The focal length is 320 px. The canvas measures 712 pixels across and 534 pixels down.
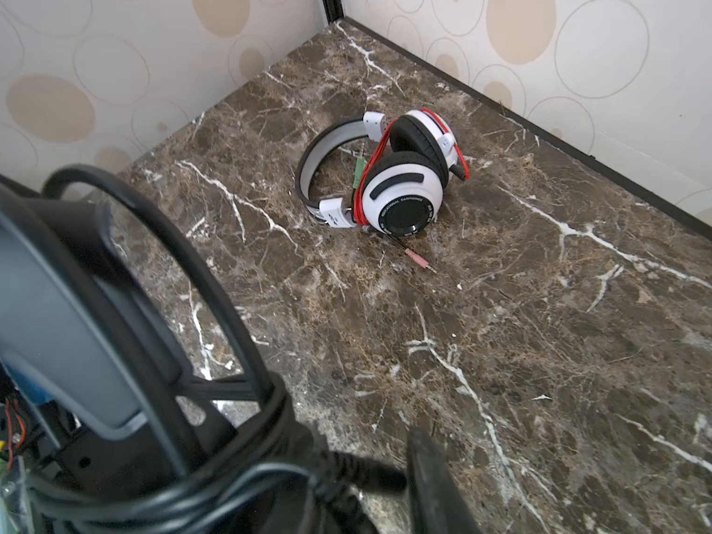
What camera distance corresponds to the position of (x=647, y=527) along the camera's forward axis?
0.257 meters

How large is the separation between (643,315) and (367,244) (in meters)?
0.318

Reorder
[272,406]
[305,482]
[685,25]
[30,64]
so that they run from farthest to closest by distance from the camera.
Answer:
[30,64] → [685,25] → [272,406] → [305,482]

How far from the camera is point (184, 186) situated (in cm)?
54.5

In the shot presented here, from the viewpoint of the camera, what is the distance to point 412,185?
343 millimetres

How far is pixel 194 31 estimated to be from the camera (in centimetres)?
59.1

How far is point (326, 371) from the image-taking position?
1.208 feet

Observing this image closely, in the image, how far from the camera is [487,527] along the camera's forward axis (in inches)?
11.03

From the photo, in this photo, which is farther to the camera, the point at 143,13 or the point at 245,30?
the point at 245,30

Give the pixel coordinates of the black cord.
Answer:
(173, 516)

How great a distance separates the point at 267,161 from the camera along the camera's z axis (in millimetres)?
530

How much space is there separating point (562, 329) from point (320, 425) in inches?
11.03

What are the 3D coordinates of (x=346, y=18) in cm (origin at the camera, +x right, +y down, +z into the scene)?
(-1.8, -50.0, 67.6)

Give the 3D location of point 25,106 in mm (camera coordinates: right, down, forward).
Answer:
(-520, -237, 521)

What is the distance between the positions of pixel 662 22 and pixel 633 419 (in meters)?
0.368

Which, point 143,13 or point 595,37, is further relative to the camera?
point 143,13

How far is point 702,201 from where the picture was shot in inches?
14.12

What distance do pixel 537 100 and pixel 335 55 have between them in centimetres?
37.9
